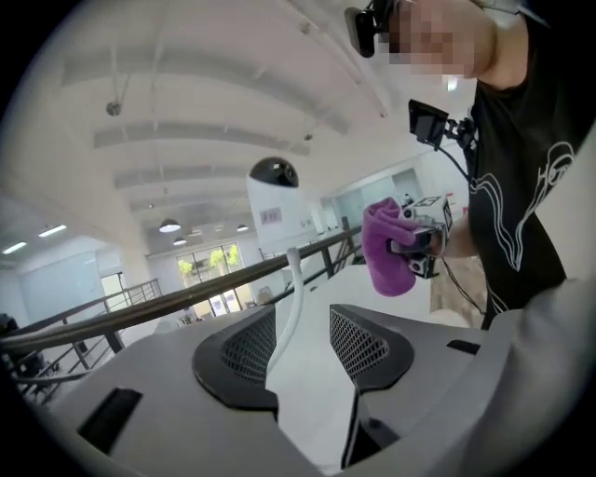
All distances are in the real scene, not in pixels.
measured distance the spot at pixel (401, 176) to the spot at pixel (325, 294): 6.11 m
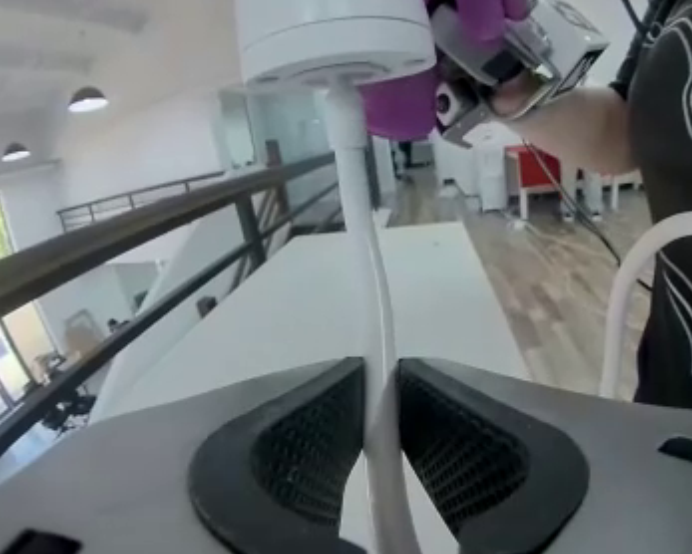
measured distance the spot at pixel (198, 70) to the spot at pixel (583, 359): 5.85 m
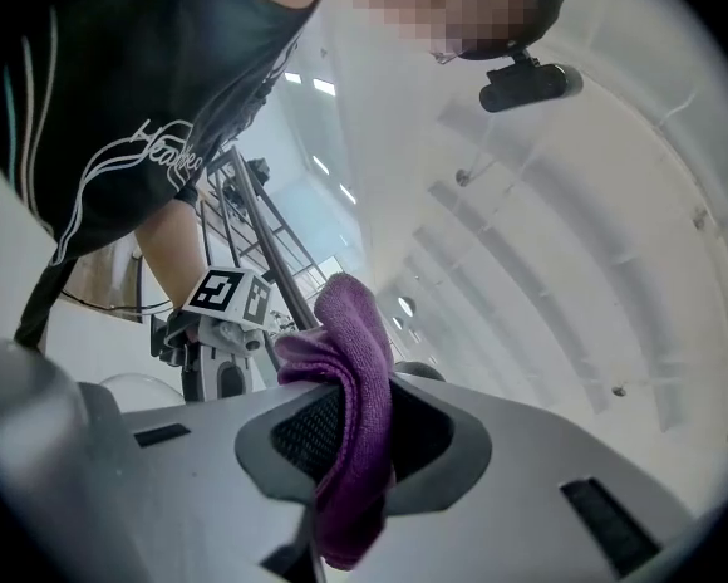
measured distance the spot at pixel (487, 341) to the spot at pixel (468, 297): 1.48 m
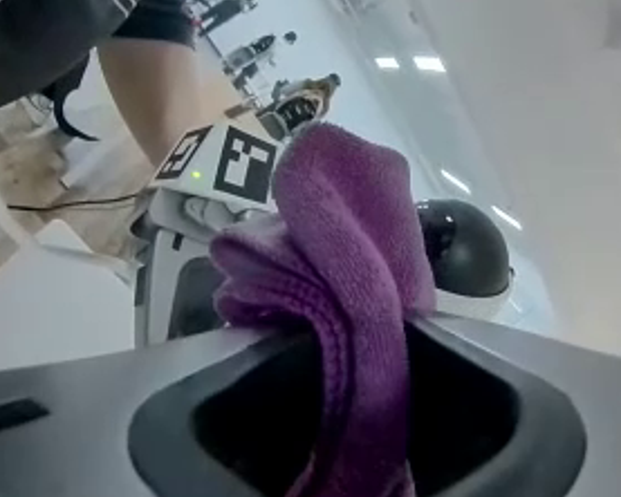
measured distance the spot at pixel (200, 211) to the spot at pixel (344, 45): 6.98 m
